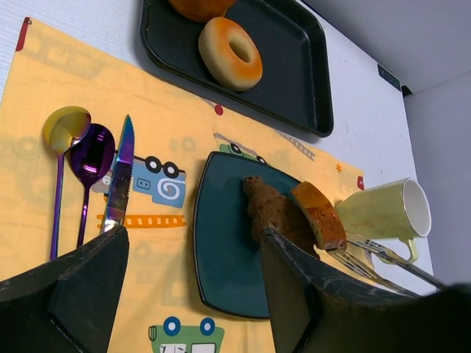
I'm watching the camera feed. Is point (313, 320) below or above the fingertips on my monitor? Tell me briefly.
In the camera image, point (313, 320) is below the fingertips.
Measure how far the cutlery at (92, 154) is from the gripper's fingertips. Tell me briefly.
approx 6.8 inches
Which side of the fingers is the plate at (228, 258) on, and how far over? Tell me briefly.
Something like 1.2 inches to the right.
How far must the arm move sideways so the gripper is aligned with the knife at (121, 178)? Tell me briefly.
Probably 3.0 inches to the left.
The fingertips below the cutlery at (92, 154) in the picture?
Yes.
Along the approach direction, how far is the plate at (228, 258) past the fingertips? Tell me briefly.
Roughly 3.5 inches.
